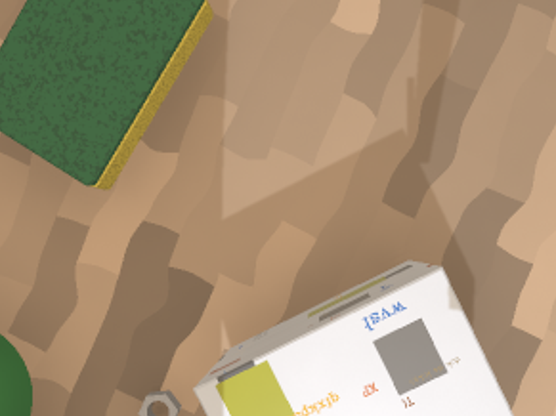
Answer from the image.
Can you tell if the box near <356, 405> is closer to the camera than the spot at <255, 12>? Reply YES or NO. YES.
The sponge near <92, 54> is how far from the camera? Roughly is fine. The distance between the camera and the sponge near <92, 54> comes out to 0.29m.
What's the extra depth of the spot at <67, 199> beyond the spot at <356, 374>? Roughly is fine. The front-to-back separation from the spot at <356, 374> back to the spot at <67, 199> is 0.10m.
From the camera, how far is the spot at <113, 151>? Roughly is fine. The scene depth at the spot at <113, 151> is 0.29m.
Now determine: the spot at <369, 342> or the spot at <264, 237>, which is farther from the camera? From the camera's viewpoint, the farther of the spot at <369, 342> and the spot at <264, 237> is the spot at <264, 237>.
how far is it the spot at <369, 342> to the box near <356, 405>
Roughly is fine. The real-world distance between the spot at <369, 342> and the box near <356, 405> is approximately 0.02m.
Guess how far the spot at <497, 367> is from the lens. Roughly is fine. The picture puts the spot at <497, 367> at a depth of 0.29m.
